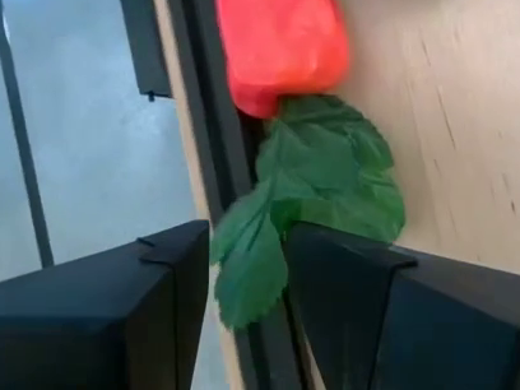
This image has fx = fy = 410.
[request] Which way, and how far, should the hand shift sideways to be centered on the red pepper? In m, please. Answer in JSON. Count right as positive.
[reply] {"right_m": 0.009}
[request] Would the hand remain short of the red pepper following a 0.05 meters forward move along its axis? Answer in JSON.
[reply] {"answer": false}
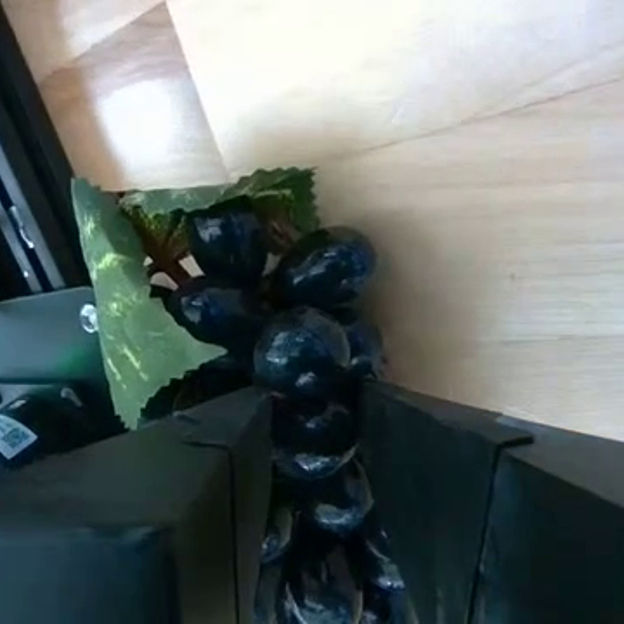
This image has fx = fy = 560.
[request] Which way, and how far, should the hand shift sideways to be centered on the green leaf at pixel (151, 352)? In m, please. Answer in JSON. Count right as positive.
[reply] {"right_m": -0.031}
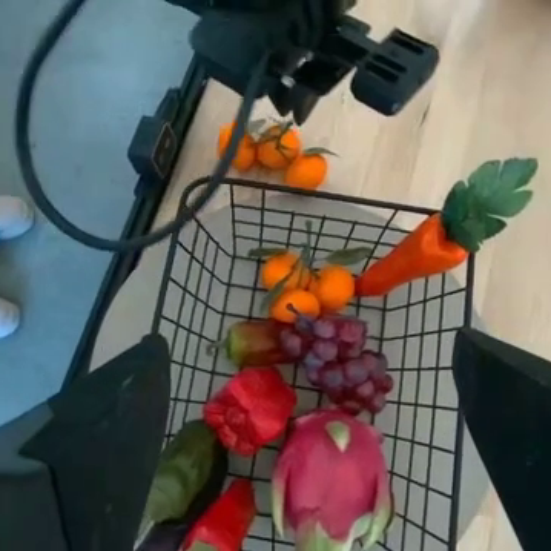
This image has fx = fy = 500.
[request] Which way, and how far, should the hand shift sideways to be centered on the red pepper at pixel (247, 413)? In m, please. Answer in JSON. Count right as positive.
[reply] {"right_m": -0.016}
